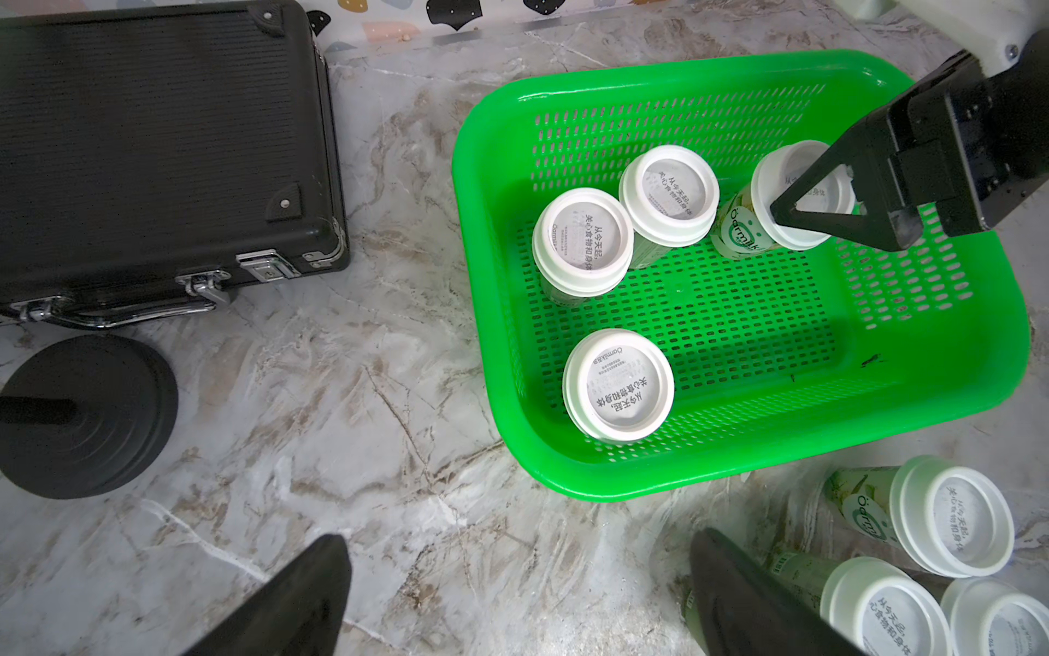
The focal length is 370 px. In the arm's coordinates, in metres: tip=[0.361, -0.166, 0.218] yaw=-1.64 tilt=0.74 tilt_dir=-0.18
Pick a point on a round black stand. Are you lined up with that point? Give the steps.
Round black stand: at (89, 402)
Spot straight below the gripper: (493, 479)
Offset right in the picture ≈ -0.291 m
Offset up in the picture ≈ 0.054 m
Picture right, in the arm's axes = (cos(yaw), sin(yaw)) = (cos(-1.64), sin(-1.64)) = (-0.069, -0.998)
Picture up, in the arm's axes = (-sin(yaw), cos(yaw)) = (0.998, -0.069)
Move = offset right · picture right + offset up · picture up = -0.291 · (-0.069, -0.998) + 0.054 · (0.998, -0.069) = (0.074, 0.287) m
New position = tip + move = (0.361, -0.166) + (0.074, 0.287) = (0.435, 0.121) m
Distance to move = √(0.074² + 0.287²) = 0.296 m
Lined up (within 0.02 m)? 0.296 ≥ 0.02, so no
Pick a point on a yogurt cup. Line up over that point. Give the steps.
Yogurt cup: at (668, 183)
Spot straight below the gripper: (493, 479)
Offset right in the picture ≈ 0.122 m
Offset up in the picture ≈ 0.196 m
Picture right, in the arm's axes = (cos(yaw), sin(yaw)) = (cos(-1.64), sin(-1.64)) = (-0.069, -0.998)
Picture up, in the arm's axes = (-sin(yaw), cos(yaw)) = (0.998, -0.069)
Move = offset right · picture right + offset up · picture up = 0.122 · (-0.069, -0.998) + 0.196 · (0.998, -0.069) = (0.187, -0.135) m
New position = tip + move = (0.361, -0.166) + (0.187, -0.135) = (0.548, -0.301) m
Distance to move = √(0.187² + (-0.135)²) = 0.231 m
Already lined up (within 0.02 m)? 0.231 ≥ 0.02, so no
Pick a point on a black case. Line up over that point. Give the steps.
Black case: at (172, 194)
Spot straight below the gripper: (493, 479)
Offset right in the picture ≈ -0.228 m
Offset up in the picture ≈ 0.184 m
Picture right, in the arm's axes = (cos(yaw), sin(yaw)) = (cos(-1.64), sin(-1.64)) = (-0.069, -0.998)
Picture up, in the arm's axes = (-sin(yaw), cos(yaw)) = (0.998, -0.069)
Move = offset right · picture right + offset up · picture up = -0.228 · (-0.069, -0.998) + 0.184 · (0.998, -0.069) = (0.199, 0.215) m
New position = tip + move = (0.361, -0.166) + (0.199, 0.215) = (0.560, 0.049) m
Distance to move = √(0.199² + 0.215²) = 0.293 m
Already lined up (within 0.02 m)? 0.293 ≥ 0.02, so no
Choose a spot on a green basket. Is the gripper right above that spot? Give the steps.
Green basket: at (843, 345)
Spot straight below the gripper: (493, 479)
Offset right in the picture ≈ 0.313 m
Offset up in the picture ≈ 0.104 m
Picture right, in the arm's axes = (cos(yaw), sin(yaw)) = (cos(-1.64), sin(-1.64)) = (-0.069, -0.998)
Picture up, in the arm's axes = (-sin(yaw), cos(yaw)) = (0.998, -0.069)
Move = offset right · picture right + offset up · picture up = 0.313 · (-0.069, -0.998) + 0.104 · (0.998, -0.069) = (0.082, -0.320) m
New position = tip + move = (0.361, -0.166) + (0.082, -0.320) = (0.443, -0.486) m
Distance to move = √(0.082² + (-0.320)²) = 0.330 m
Lined up (within 0.02 m)? 0.330 ≥ 0.02, so no
